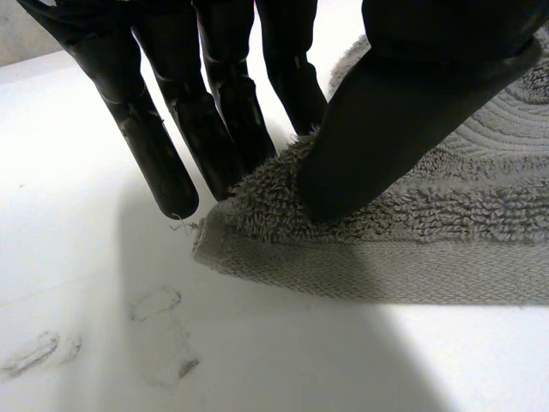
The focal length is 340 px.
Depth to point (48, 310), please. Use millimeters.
Close to 120 mm.
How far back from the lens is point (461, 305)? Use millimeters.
Point (461, 305) sits about 92 mm away.
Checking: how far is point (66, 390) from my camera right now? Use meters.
Point (66, 390) sits about 0.096 m away.
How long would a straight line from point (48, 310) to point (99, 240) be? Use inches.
1.3 in or so.
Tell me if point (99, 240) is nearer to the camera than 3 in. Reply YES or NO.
NO
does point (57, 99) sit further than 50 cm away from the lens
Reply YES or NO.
NO
